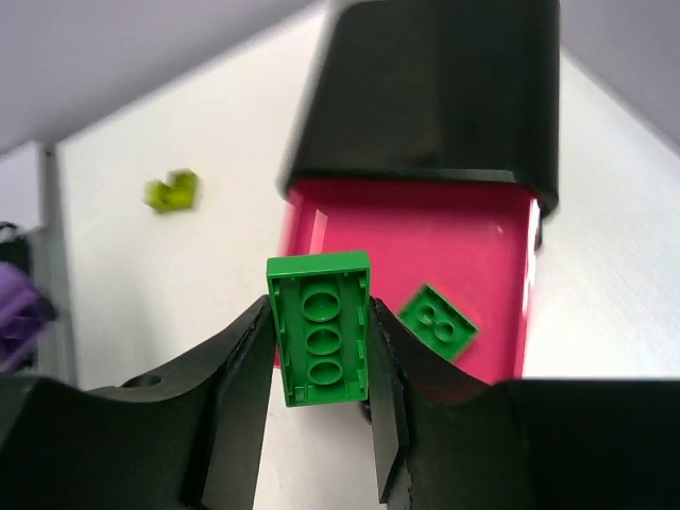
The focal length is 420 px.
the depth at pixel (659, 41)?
around 39.2 cm
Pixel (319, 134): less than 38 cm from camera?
yes
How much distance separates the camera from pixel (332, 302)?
around 13.9 cm
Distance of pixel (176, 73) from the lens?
around 70.6 cm
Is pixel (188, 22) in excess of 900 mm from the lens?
no
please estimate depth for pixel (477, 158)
around 25.6 cm
